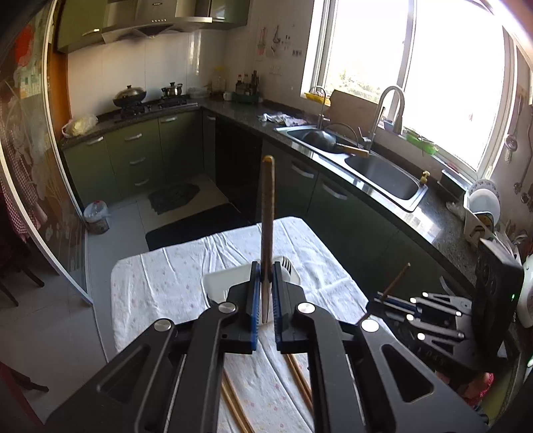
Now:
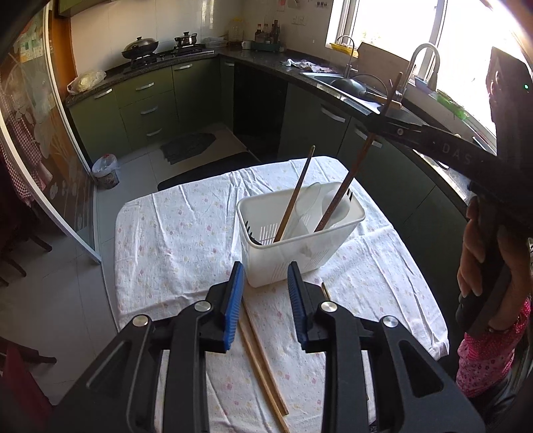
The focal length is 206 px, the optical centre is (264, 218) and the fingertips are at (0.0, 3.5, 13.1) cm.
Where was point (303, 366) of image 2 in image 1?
[266, 396]
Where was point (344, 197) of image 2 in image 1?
[284, 267]
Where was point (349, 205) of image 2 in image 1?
[289, 273]
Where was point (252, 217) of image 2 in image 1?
[214, 285]
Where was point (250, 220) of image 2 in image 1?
[212, 290]
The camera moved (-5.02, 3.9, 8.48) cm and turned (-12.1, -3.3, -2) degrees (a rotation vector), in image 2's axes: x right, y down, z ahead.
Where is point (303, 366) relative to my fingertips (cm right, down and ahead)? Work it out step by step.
Match in image 1: (266, 396)
Lens distortion: too large to triangulate
Estimated depth ≈ 25.0 cm
Right of the camera ≈ 6.0 cm
Down from the camera ≈ 22.6 cm
From the fingertips = (right, down, depth) - fingertips = (6.0, 22.6, 25.0) - (0.0, 3.5, 13.1) = (6.0, 19.1, 11.9) cm
Between the fingers? no
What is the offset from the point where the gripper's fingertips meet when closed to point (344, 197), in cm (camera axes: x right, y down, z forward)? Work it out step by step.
Match in image 1: (284, 267)
Lens distortion: small
Without the rotation = (284, 267) rotated by (12.1, 3.3, 2) degrees = (294, 224)
Shift in x = 294 - 344 = -50 px
Pixels from centre = 294 - 264 = 30 px
Depth = (focal length × move right - pixels from centre × move ahead) / shift = (206 × (-5.02) - 30 × 8.48) / (-50) = (-1034.12 - 254.4) / (-50) = -1288.52 / (-50) = 25.8 cm
Right of the camera ≈ 10.6 cm
Down from the camera ≈ -2.7 cm
From the fingertips = (right, down, depth) - fingertips = (10.6, -2.7, 25.8) - (0.0, 3.5, 13.1) = (10.6, -6.2, 12.7) cm
Between the fingers? no
